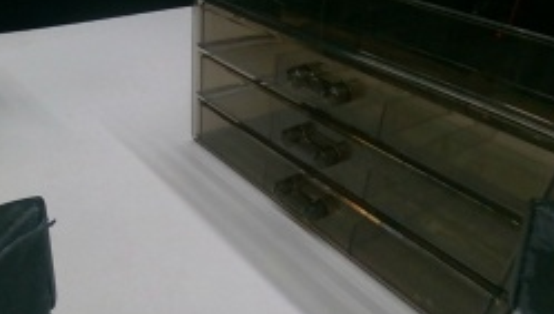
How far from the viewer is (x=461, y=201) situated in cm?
20.2

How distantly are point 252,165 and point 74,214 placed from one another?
11.1cm

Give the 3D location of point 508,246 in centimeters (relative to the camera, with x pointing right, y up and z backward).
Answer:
(8.8, -3.4, -19.1)

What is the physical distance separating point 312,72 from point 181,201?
0.367 feet

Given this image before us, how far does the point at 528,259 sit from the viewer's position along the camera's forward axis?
8.5 centimetres

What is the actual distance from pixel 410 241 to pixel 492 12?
180.3 centimetres

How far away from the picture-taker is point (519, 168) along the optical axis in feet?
0.590

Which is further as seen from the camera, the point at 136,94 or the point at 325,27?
the point at 136,94

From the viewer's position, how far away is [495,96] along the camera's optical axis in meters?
0.305

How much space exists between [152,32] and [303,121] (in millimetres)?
372

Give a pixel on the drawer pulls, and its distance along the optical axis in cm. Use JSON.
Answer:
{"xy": [312, 143], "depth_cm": 25.8}

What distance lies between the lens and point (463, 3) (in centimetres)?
170.4

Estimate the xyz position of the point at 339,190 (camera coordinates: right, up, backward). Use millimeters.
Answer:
(32, -17, -253)

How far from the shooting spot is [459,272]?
20.8cm

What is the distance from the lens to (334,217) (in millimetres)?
260

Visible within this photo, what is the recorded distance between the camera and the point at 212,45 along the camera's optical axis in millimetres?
305

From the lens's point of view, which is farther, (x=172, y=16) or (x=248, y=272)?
(x=172, y=16)

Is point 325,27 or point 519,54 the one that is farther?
point 325,27
